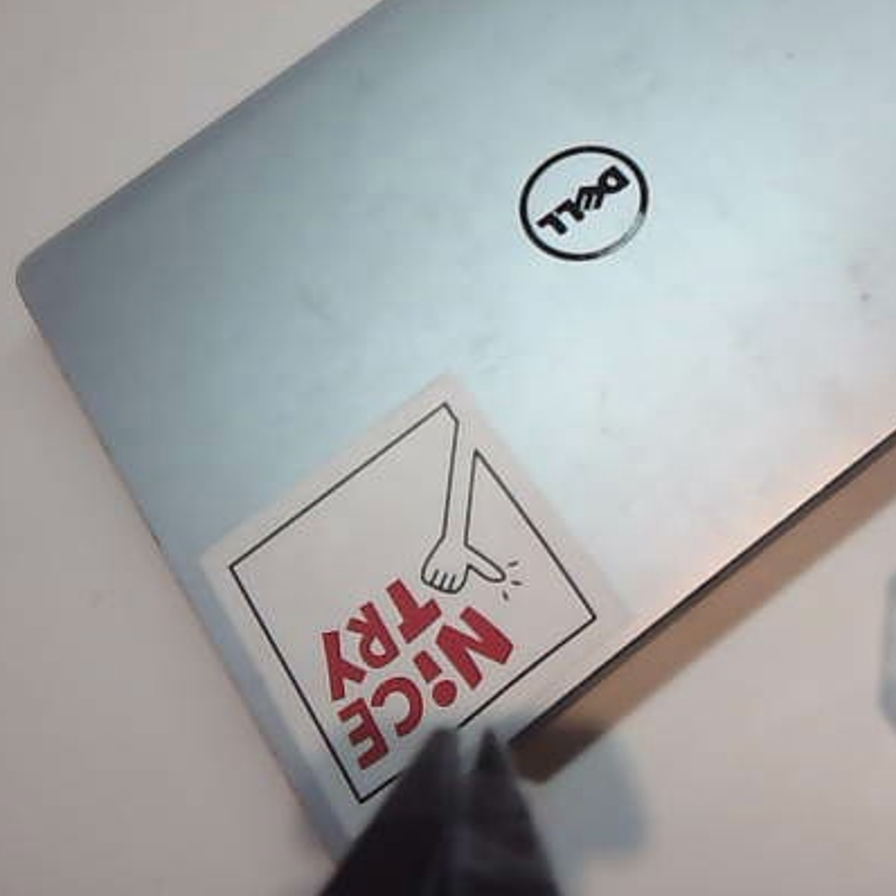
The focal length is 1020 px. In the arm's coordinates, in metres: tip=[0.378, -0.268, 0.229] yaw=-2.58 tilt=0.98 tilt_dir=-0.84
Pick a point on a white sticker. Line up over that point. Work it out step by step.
White sticker: at (417, 593)
Spot straight below the gripper: (698, 830)
Error right in the image ≈ -0.072 m
Error up in the image ≈ 0.057 m
Image right, in the arm's axes = (cos(yaw), sin(yaw)) = (cos(-2.58), sin(-2.58)) = (-0.846, -0.533)
Image up, in the arm's axes = (-sin(yaw), cos(yaw)) = (0.533, -0.846)
Move = error right · image right + error up · image up = -0.072 · (-0.846, -0.533) + 0.057 · (0.533, -0.846) = (0.091, -0.010) m
New position = tip + move = (0.378, -0.268) + (0.091, -0.010) = (0.469, -0.278) m
Length of the move = √(0.091² + (-0.010)²) = 0.092 m
Lined up before the move (within 0.02 m)? 0.092 ≥ 0.02, so no
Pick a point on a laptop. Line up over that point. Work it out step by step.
Laptop: at (728, 131)
Spot straight below the gripper: (698, 830)
Error right in the image ≈ 0.020 m
Error up in the image ≈ 0.194 m
Image right, in the arm's axes = (cos(yaw), sin(yaw)) = (cos(-2.58), sin(-2.58)) = (-0.846, -0.533)
Image up, in the arm's axes = (-sin(yaw), cos(yaw)) = (0.533, -0.846)
Move = error right · image right + error up · image up = 0.020 · (-0.846, -0.533) + 0.194 · (0.533, -0.846) = (0.086, -0.175) m
New position = tip + move = (0.378, -0.268) + (0.086, -0.175) = (0.464, -0.443) m
Length of the move = √(0.086² + (-0.175)²) = 0.195 m
Lined up before the move (within 0.02 m)? 0.195 ≥ 0.02, so no
